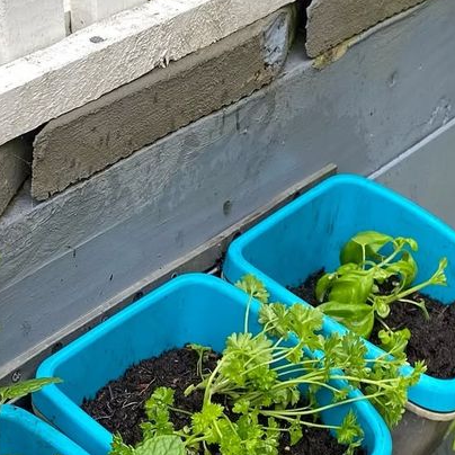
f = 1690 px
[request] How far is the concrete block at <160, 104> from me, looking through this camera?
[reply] 40.0 in
